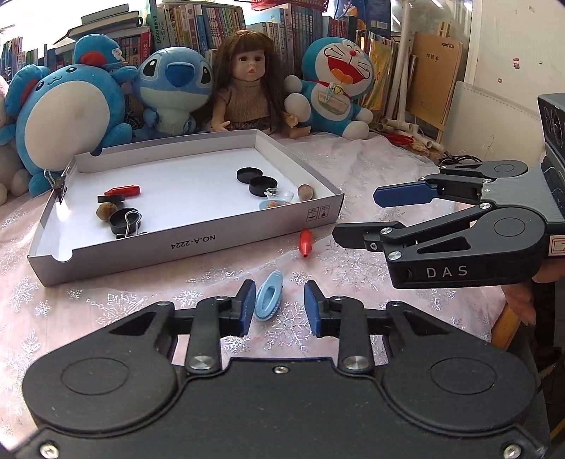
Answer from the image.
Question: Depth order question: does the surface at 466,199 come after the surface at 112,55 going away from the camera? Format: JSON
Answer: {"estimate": false}

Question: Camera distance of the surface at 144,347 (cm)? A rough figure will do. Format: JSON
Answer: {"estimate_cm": 6}

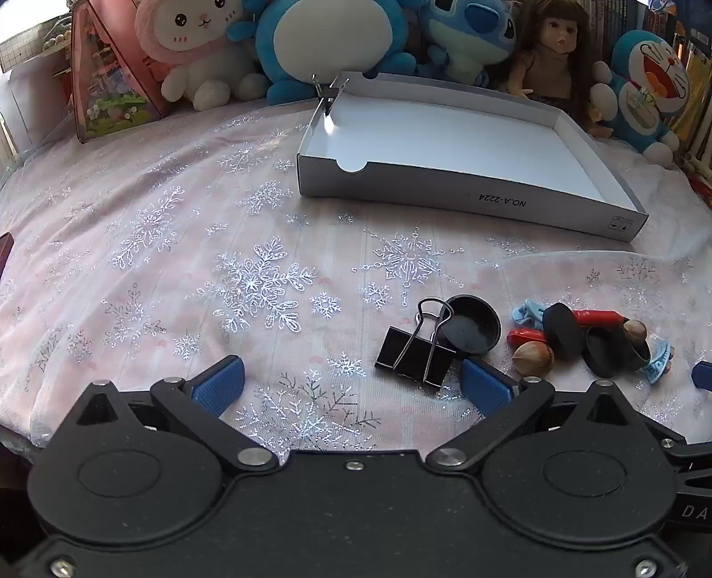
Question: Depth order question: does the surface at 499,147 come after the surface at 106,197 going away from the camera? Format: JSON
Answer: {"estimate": true}

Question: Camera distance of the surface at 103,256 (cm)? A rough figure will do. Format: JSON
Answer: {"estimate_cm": 19}

